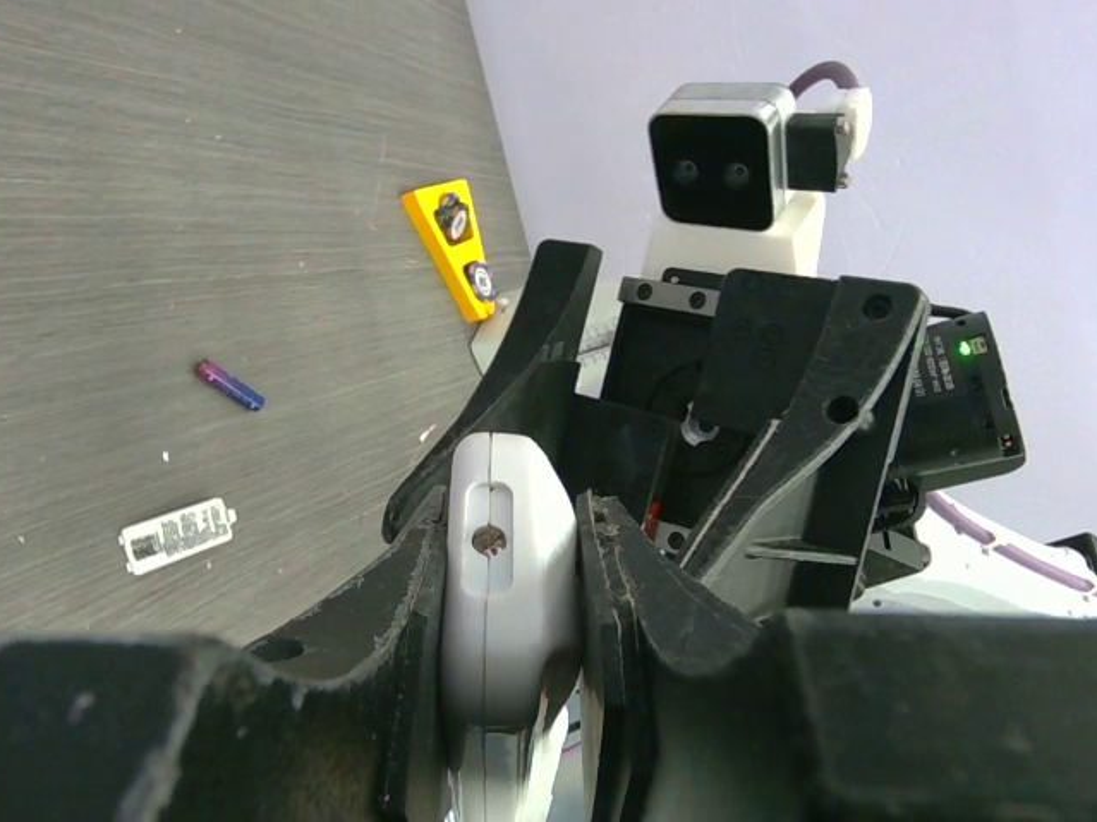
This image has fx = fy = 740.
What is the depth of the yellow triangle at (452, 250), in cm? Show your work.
Physical span ≈ 12.3 cm
Edges: (433, 186), (473, 321)
Span in the image = √((473 - 433)² + (321 - 186)²) = 141 px
Distance from the camera = focal length · physical span / span in the image = 740 · 12.3 / 141 = 64.6 cm
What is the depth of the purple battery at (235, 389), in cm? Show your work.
Physical span ≈ 4.3 cm
Edges: (197, 364), (262, 407)
Span in the image = √((262 - 197)² + (407 - 364)²) = 78 px
Distance from the camera = focal length · physical span / span in the image = 740 · 4.3 / 78 = 40.8 cm
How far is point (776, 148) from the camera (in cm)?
22.7
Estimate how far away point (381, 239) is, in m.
0.591
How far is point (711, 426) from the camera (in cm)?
23.7
